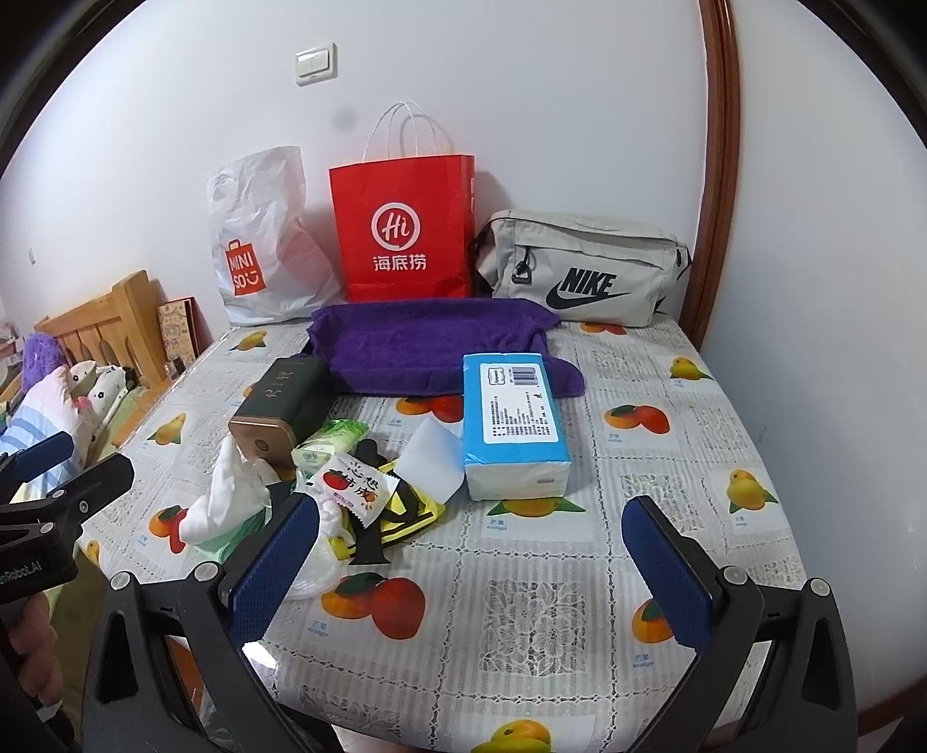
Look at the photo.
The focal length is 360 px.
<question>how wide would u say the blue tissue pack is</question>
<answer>8.7 centimeters.</answer>
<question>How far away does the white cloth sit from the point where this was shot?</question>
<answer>25.8 centimeters.</answer>
